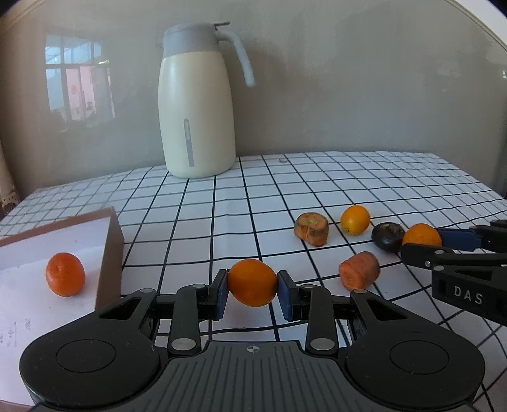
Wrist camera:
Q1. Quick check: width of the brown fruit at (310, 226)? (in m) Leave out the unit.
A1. 0.036

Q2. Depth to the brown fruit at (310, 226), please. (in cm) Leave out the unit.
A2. 23.2

